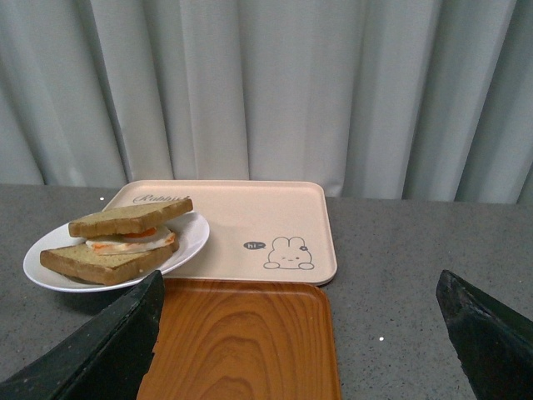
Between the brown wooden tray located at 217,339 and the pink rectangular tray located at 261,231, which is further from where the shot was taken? pink rectangular tray
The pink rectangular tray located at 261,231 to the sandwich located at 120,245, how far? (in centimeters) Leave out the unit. 20.9
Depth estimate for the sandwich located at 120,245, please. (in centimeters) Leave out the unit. 39.8
